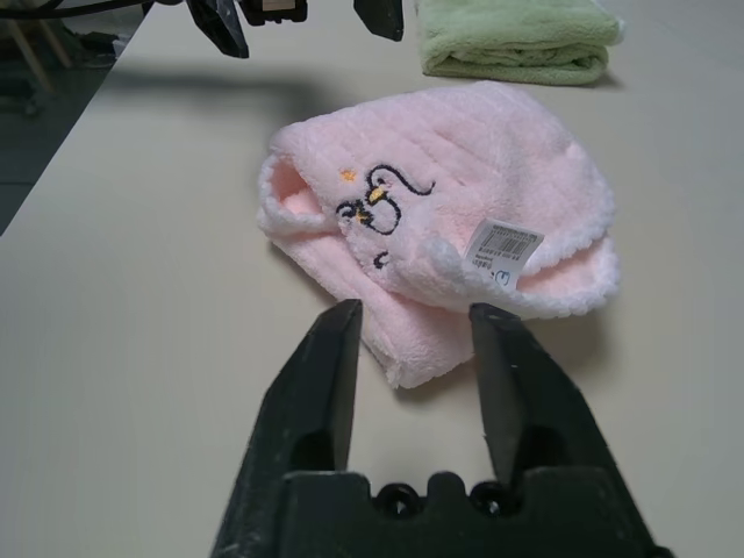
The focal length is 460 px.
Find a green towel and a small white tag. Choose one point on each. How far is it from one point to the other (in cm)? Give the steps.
Green towel: at (528, 41), depth ≈ 38.8 cm
Small white tag: at (500, 247), depth ≈ 17.9 cm
Gap in the image plane ≈ 20.9 cm
Depth gap = 38.8 - 17.9 = 20.9 cm
Total distance = √(gap in the image plane² + depth gap²) = √(20.9² + 20.9²) = 29.6 cm
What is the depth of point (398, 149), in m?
0.210
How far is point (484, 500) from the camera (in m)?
0.067
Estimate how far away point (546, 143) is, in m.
0.214
